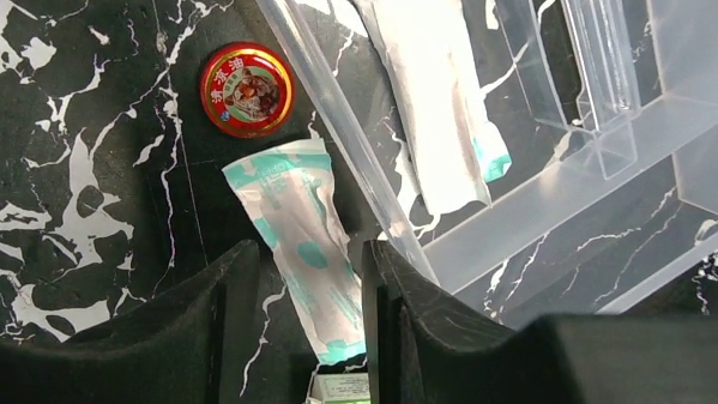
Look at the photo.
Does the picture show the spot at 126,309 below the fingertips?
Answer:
yes
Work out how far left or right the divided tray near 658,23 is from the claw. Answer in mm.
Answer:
right 124
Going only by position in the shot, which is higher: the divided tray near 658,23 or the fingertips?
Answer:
the divided tray near 658,23
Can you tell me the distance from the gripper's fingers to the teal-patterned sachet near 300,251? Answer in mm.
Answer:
9
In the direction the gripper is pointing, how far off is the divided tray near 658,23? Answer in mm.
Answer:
68
